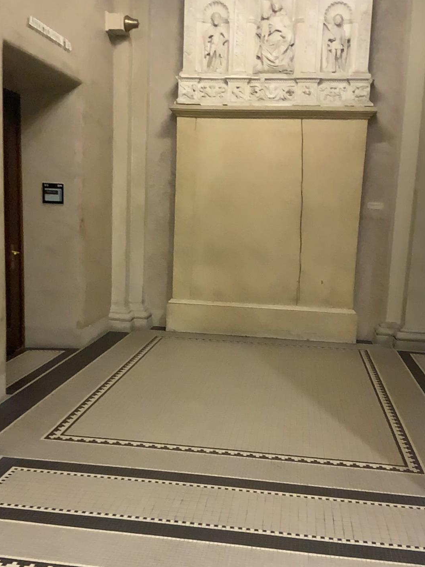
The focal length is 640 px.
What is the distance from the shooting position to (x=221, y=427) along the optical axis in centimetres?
452

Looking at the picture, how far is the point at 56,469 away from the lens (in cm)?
370

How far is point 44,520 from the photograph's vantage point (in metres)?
3.10

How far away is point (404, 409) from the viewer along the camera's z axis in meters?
4.95

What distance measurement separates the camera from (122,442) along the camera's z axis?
4167 mm

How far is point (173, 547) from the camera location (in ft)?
9.56

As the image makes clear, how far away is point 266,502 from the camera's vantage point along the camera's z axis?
3395mm

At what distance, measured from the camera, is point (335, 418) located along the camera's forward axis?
4.75m

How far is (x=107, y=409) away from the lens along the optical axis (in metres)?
4.76
